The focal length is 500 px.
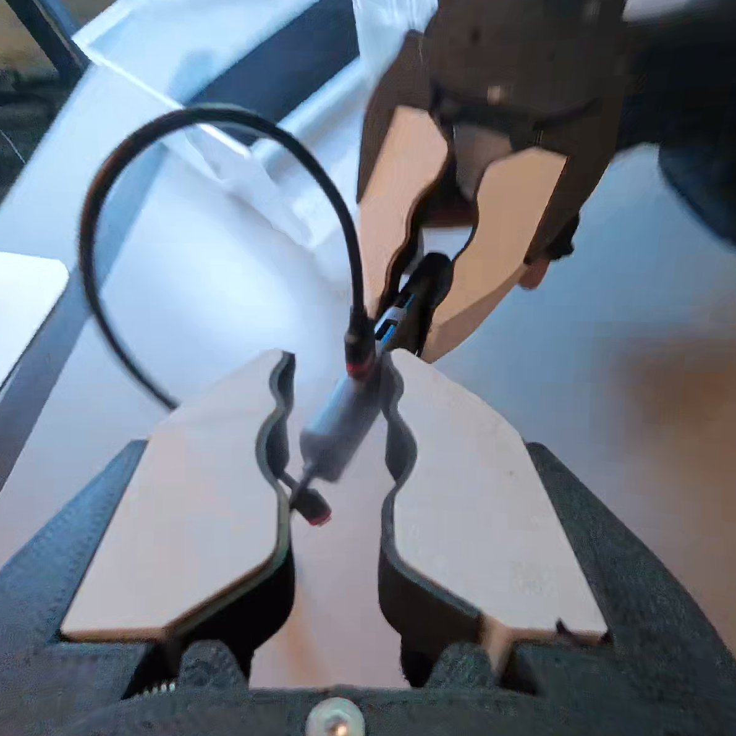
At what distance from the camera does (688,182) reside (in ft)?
1.13

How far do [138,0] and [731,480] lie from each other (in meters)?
0.59

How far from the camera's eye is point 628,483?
277 mm

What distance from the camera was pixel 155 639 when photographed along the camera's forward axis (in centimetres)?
5.9

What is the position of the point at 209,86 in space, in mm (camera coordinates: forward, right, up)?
(405, -131, 226)

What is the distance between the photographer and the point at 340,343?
1.174 ft

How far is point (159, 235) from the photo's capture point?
0.45m

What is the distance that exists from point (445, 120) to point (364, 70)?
349 millimetres

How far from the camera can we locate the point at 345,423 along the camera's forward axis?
6.43 inches

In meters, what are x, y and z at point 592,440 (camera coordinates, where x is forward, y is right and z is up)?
(0.292, 0.127, -0.042)

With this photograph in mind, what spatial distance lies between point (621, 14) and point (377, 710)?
0.23 m

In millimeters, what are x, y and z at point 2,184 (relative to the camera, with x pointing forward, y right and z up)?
(1888, -1436, 711)

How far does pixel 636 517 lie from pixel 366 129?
0.23 metres

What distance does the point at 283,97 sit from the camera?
46.0 cm

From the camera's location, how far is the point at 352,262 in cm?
16.9

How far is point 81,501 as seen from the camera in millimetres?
77
